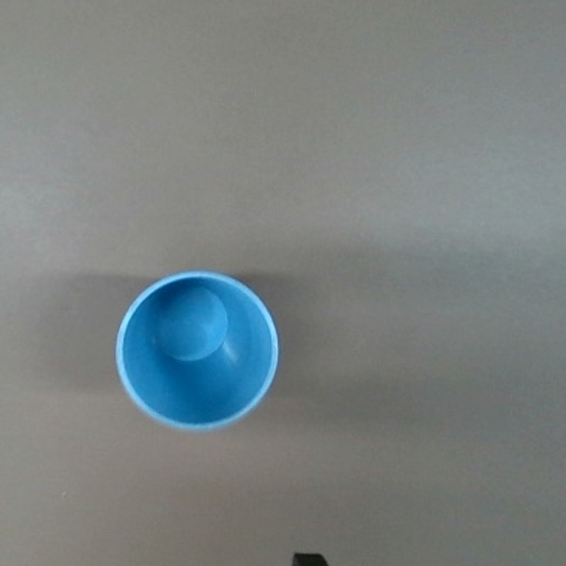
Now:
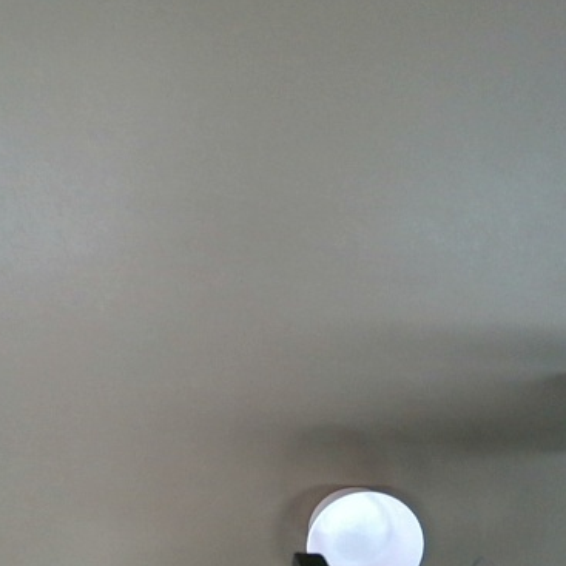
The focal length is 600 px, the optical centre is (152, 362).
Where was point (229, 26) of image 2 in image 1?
[221, 8]
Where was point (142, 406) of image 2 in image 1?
[103, 562]
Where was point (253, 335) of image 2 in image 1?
[260, 465]
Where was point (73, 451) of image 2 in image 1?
out of view
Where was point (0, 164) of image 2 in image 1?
out of view
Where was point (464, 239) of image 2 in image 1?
out of view
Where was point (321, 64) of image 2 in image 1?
[363, 66]
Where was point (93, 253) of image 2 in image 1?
[23, 353]
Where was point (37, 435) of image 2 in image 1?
out of view
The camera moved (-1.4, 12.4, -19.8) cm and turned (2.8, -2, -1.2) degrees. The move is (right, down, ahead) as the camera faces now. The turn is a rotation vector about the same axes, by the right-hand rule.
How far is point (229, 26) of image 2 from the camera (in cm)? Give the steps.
Same point in image 1: (221, 8)
Lens distortion: small
With the camera's turn undone = (221, 8) rotated by (-2.8, 2, 1.2) degrees = (247, 47)
Shift in y = 47 − 26 = 21 px
Pixels from centre = 47 − 362 = -315 px
Depth = (focal length × move down − pixels from centre × move ahead) ÷ shift = (600 × 12.4 − (-315) × (-19.8)) ÷ 21 = (7440 − 6237) ÷ 21 = 1203 ÷ 21 = 57.3 cm
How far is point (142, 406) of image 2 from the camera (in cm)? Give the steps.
Same point in image 1: (103, 562)
Lens distortion: small
With the camera's turn undone = (103, 562) rotated by (-2.8, 2, 1.2) degrees = (119, 594)
Shift in y = 594 − 406 = 188 px
Pixels from centre = 594 − 362 = 232 px
Depth = (focal length × move down − pixels from centre × move ahead) ÷ shift = (600 × 12.4 − 232 × (-19.8)) ÷ 188 = (7440 − (-4593.6)) ÷ 188 = 12033.6 ÷ 188 = 64.0 cm
